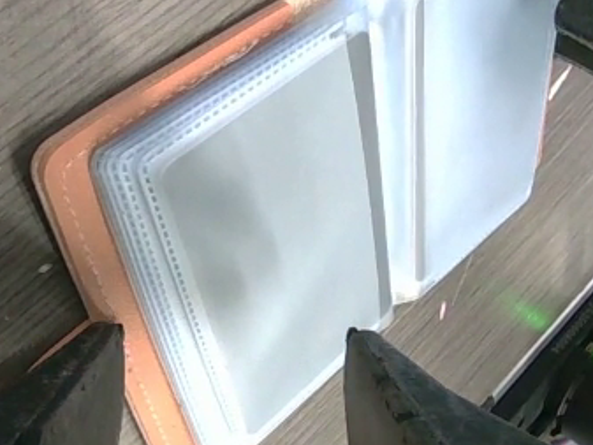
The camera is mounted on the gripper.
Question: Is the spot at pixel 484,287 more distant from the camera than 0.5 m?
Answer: No

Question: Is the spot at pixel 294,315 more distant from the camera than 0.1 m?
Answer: Yes

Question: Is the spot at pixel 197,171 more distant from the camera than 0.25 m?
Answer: No

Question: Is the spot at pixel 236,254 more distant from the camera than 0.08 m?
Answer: Yes

